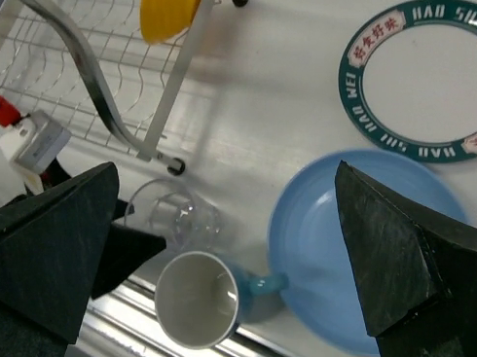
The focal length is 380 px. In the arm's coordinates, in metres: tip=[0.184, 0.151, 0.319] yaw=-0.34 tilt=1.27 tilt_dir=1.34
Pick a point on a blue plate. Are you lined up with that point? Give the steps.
Blue plate: pixel (305, 237)
Going straight down, the gripper lands at: (328, 240)
Gap right in the picture: about -0.024 m
Gap up in the picture: about 0.003 m
Picture right, in the arm's axes = (cos(yaw), sin(yaw)) = (cos(-0.34), sin(-0.34)) = (0.943, -0.333)
Picture up, in the arm's axes = (-sin(yaw), cos(yaw)) = (0.333, 0.943)
Move = gap right * picture right + gap up * picture up = -0.024 * (0.943, -0.333) + 0.003 * (0.333, 0.943) = (-0.022, 0.011) m
Target = tip + move = (0.184, 0.151) + (-0.022, 0.011) = (0.162, 0.162) m
Length of the move = sqrt((-0.022)^2 + 0.011^2) = 0.025 m
Lined up (within 0.02 m)? 0.025 >= 0.02, so no
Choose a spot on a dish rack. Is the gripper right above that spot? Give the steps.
Dish rack: pixel (54, 11)
Going straight down, the gripper lands at: (328, 240)
Gap right in the picture: about -0.151 m
Gap up in the picture: about 0.143 m
Picture right, in the arm's axes = (cos(yaw), sin(yaw)) = (cos(-0.34), sin(-0.34)) = (0.943, -0.333)
Picture up, in the arm's axes = (-sin(yaw), cos(yaw)) = (0.333, 0.943)
Move = gap right * picture right + gap up * picture up = -0.151 * (0.943, -0.333) + 0.143 * (0.333, 0.943) = (-0.095, 0.185) m
Target = tip + move = (0.184, 0.151) + (-0.095, 0.185) = (0.089, 0.336) m
Length of the move = sqrt((-0.095)^2 + 0.185^2) = 0.208 m
Lined up (within 0.02 m)? 0.208 >= 0.02, so no
